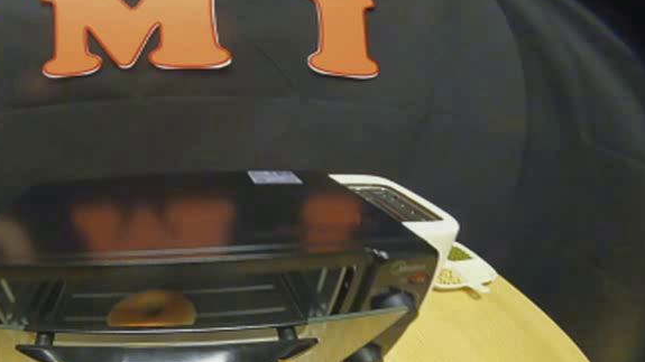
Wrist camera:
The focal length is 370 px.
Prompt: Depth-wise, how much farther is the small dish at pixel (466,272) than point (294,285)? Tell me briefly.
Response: The gap is 24.9 centimetres.

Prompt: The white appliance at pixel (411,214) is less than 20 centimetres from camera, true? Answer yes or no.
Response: No

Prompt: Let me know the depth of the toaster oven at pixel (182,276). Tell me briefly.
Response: Approximately 19.4 centimetres.

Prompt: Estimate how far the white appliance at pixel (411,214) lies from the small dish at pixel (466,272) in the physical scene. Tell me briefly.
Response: 23.5 centimetres

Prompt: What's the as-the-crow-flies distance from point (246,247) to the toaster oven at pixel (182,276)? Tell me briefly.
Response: Around 4.7 centimetres, point to point.

